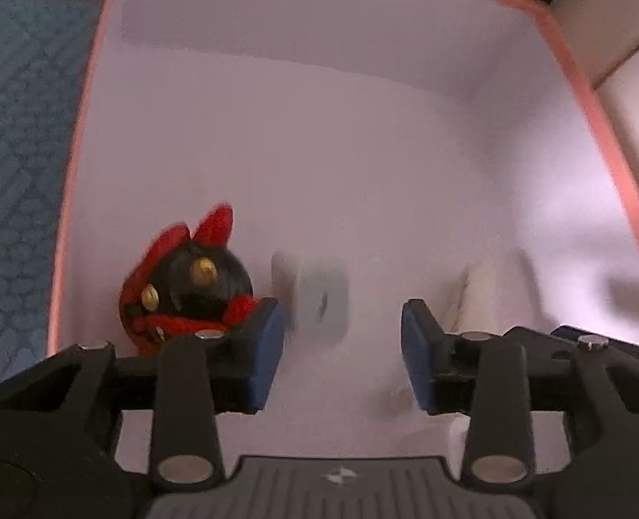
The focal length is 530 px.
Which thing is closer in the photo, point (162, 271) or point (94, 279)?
point (162, 271)

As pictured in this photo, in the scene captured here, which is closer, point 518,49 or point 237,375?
point 237,375

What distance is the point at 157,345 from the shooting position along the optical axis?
215mm

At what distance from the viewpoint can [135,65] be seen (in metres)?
0.335

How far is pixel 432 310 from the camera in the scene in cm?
34.0

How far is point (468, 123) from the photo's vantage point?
427 mm

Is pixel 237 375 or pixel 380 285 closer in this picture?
pixel 237 375

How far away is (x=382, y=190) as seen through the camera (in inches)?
14.41

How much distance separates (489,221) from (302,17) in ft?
0.672

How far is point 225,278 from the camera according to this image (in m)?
0.209

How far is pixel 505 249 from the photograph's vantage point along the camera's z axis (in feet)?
1.258

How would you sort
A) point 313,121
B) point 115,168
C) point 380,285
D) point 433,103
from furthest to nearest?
point 433,103 → point 313,121 → point 380,285 → point 115,168

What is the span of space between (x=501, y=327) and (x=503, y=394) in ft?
0.946

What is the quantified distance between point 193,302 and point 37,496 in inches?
5.91

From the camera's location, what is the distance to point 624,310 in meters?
0.294

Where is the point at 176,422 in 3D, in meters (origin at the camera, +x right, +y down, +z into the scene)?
(-0.021, 0.025, 0.075)

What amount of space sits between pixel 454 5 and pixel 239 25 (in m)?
0.156

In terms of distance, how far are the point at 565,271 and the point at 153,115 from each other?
299 millimetres

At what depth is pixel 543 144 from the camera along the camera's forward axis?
14.25 inches

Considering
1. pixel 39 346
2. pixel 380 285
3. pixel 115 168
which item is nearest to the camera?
pixel 39 346

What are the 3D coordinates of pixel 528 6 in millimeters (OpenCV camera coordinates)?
(159, -190, 349)

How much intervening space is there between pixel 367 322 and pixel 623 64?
28.9cm

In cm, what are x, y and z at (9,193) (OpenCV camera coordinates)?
(-18.0, -3.3, 26.9)
